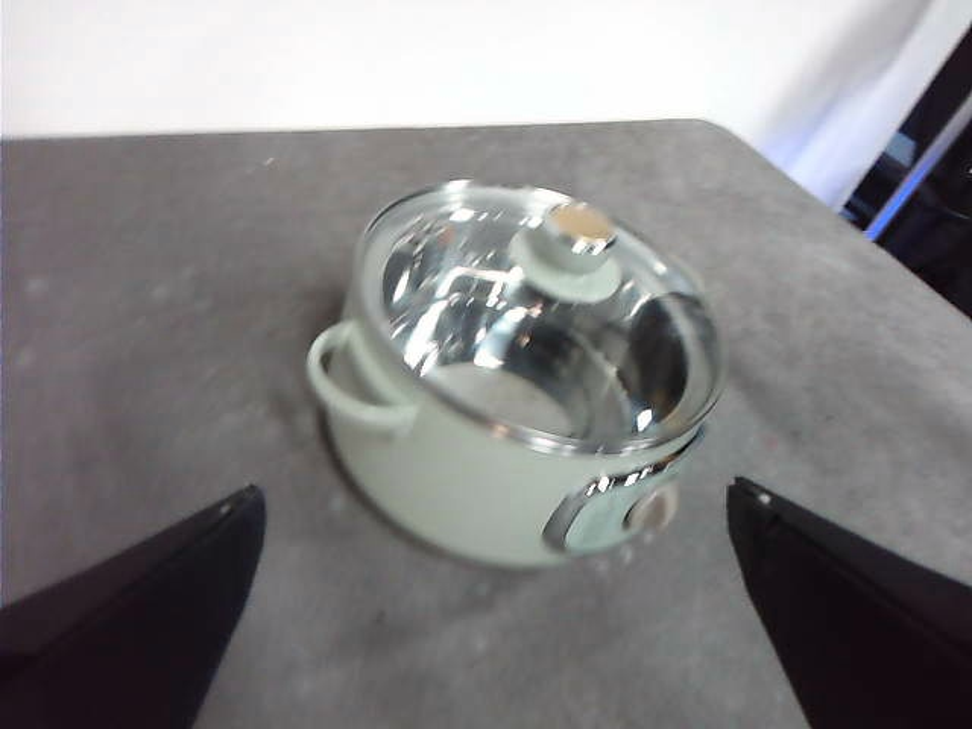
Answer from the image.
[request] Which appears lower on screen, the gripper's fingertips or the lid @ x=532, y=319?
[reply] The gripper's fingertips.
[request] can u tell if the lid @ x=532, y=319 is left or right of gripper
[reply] right
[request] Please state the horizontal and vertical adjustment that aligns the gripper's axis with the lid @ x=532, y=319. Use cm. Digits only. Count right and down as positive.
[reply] 2.6, 7.8
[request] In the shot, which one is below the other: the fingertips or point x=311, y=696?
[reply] Point x=311, y=696.
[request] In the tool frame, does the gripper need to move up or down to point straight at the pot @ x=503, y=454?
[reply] down
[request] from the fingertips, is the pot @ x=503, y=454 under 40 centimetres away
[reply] Yes.
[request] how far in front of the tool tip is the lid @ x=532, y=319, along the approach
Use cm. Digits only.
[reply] 38.5
